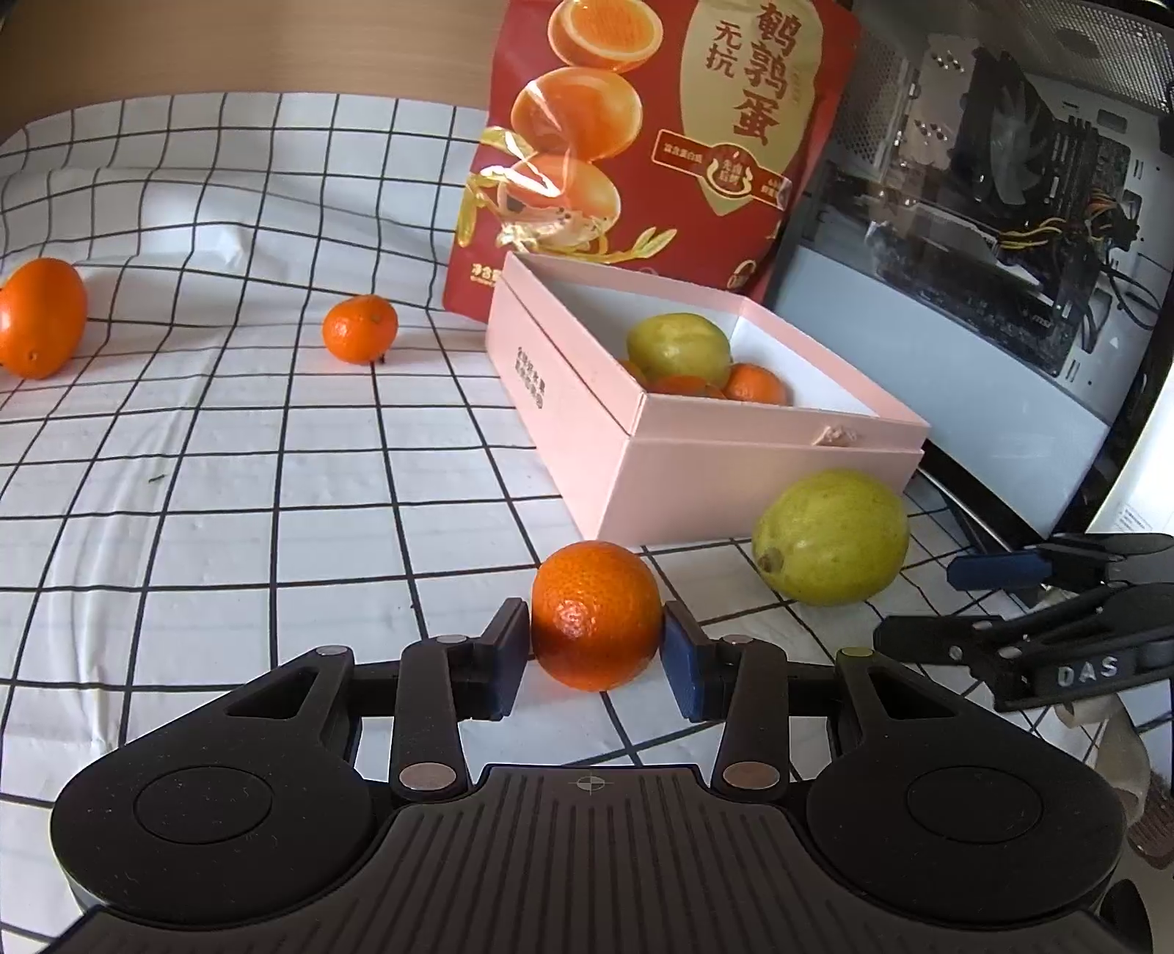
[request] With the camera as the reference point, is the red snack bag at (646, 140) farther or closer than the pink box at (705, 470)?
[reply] Farther.
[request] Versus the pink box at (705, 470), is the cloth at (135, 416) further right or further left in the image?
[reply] Left.
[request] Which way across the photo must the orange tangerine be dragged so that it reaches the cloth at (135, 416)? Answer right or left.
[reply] Left.
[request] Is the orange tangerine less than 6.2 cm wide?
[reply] Yep.
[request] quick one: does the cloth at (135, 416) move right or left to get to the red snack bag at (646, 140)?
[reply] Right.
